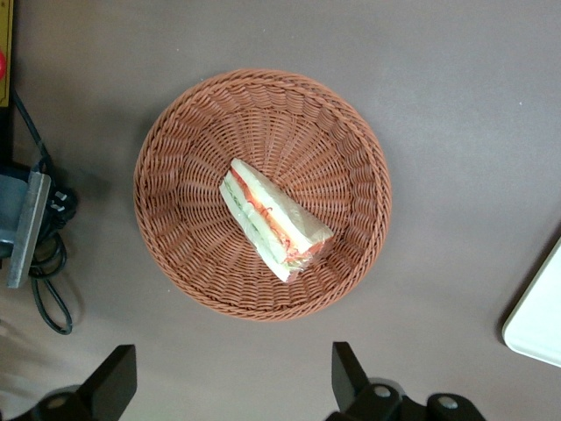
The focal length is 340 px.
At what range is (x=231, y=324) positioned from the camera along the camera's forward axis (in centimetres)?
49.8

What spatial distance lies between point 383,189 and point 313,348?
0.877 ft

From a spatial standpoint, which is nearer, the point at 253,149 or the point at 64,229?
the point at 253,149

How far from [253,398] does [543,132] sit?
1.773ft

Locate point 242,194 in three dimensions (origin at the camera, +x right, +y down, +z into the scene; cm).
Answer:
(-4.5, -2.3, 37.9)

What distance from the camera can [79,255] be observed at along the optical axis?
1.581 ft

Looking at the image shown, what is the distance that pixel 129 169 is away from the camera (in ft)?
1.45

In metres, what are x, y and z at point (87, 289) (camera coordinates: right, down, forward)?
(-0.289, 0.110, 0.498)

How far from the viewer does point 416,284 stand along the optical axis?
0.46m

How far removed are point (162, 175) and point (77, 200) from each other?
146mm

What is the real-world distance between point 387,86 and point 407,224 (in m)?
0.17

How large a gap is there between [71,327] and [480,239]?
0.60 metres

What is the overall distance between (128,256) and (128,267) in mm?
17

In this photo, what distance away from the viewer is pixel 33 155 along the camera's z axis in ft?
1.46

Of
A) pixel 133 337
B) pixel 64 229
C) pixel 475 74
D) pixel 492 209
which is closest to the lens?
pixel 475 74

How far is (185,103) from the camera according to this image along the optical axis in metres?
0.36

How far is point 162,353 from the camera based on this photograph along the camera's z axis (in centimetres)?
52.2

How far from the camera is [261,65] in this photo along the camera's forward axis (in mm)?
394

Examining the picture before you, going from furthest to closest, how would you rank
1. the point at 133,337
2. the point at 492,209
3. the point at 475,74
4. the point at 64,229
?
the point at 133,337
the point at 64,229
the point at 492,209
the point at 475,74

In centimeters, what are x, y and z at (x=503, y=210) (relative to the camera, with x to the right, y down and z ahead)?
(27.6, -0.6, 42.3)

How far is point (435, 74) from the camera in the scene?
0.39m

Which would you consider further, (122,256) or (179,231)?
(122,256)
